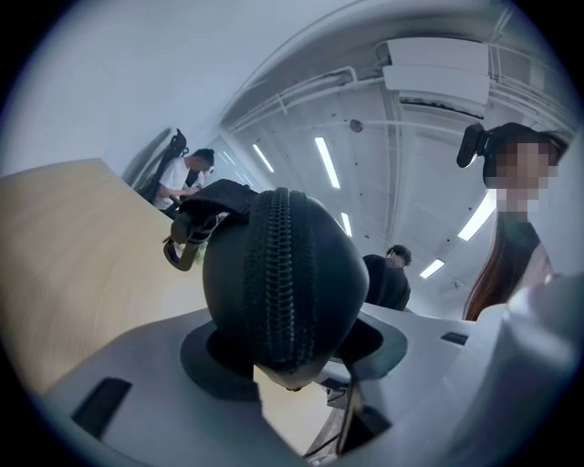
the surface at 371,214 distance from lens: 375.0 cm.
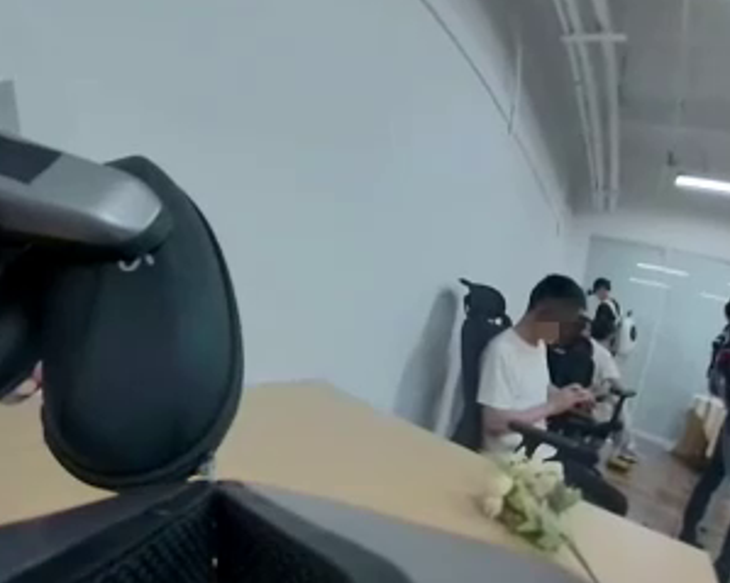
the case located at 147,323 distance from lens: 9.2 cm.
